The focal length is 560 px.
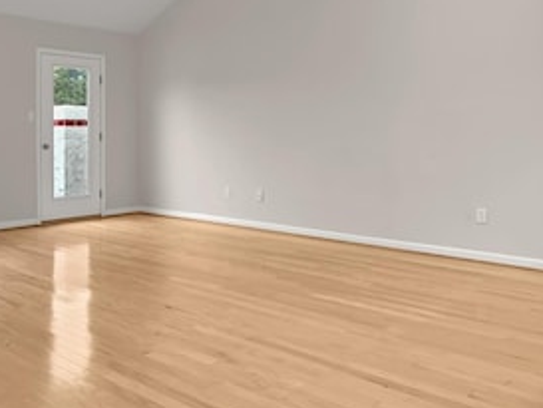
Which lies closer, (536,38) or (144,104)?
(536,38)

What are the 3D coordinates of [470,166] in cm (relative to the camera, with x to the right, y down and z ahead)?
(163, -37, 543)

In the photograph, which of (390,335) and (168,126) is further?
(168,126)

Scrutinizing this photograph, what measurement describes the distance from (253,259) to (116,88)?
11.8 ft

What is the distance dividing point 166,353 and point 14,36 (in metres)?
4.72

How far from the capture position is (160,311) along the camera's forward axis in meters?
3.55

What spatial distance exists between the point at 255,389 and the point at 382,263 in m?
2.81

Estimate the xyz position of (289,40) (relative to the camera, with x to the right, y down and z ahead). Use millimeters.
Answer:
(149, -1836, 6294)

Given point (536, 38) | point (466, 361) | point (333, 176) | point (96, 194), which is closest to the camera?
point (466, 361)

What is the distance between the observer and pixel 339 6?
19.5 feet

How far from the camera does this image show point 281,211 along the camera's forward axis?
21.4 feet

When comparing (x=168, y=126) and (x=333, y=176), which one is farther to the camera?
(x=168, y=126)

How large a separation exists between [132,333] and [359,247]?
318 centimetres

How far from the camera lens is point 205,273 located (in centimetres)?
456

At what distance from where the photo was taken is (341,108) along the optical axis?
19.7ft

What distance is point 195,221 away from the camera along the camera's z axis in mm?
7111

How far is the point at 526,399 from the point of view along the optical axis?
2768mm

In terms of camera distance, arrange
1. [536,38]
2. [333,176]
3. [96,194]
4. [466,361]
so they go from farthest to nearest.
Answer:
[96,194]
[333,176]
[536,38]
[466,361]

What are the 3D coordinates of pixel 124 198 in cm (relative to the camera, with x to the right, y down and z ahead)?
(-210, -9, 764)

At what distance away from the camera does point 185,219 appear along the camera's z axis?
23.7 ft

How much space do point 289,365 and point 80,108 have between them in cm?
520

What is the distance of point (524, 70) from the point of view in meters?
5.12

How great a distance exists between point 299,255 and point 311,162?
1.27 m
